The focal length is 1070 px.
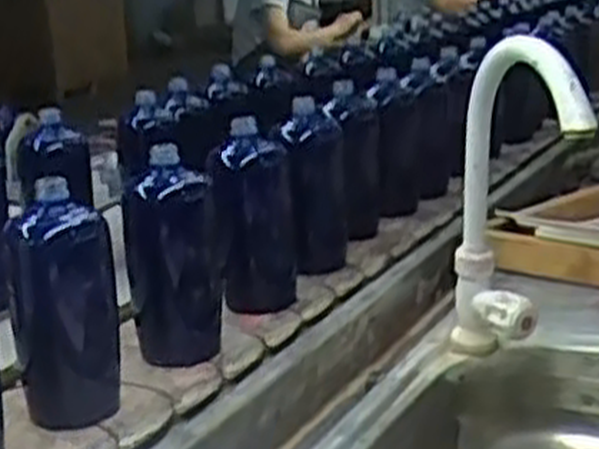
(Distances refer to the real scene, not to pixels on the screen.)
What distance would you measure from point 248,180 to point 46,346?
309 millimetres

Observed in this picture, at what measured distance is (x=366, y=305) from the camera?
3.441 ft

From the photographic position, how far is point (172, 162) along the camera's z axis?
0.951 metres

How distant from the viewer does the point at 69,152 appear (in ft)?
4.048

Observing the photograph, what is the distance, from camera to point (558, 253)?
3.828ft

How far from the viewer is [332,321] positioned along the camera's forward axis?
1006 mm

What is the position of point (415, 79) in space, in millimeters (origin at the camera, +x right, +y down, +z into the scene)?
(167, -211, 1575)

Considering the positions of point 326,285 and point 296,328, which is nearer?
point 296,328

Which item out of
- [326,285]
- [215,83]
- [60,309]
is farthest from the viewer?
[215,83]

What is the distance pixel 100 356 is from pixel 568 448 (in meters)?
0.402

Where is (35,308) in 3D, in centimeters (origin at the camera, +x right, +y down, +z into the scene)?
(-20.7, 6.5, 82.6)

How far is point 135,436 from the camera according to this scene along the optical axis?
0.784 meters

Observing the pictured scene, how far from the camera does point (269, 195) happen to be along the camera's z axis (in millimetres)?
1089

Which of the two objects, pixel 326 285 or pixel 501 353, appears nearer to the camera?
pixel 501 353

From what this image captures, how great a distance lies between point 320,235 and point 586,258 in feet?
0.903

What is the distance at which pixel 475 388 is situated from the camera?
0.987 meters

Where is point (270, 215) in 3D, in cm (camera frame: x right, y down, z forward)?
(-2.9, -0.9, 109.7)

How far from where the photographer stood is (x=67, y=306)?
840 millimetres

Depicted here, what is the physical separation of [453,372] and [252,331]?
19.9 centimetres

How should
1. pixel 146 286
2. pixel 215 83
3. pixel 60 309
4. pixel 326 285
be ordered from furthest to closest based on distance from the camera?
pixel 215 83
pixel 326 285
pixel 146 286
pixel 60 309

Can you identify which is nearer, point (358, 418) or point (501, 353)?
point (358, 418)

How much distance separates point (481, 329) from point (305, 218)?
0.775 feet

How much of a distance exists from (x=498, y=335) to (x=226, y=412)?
303mm
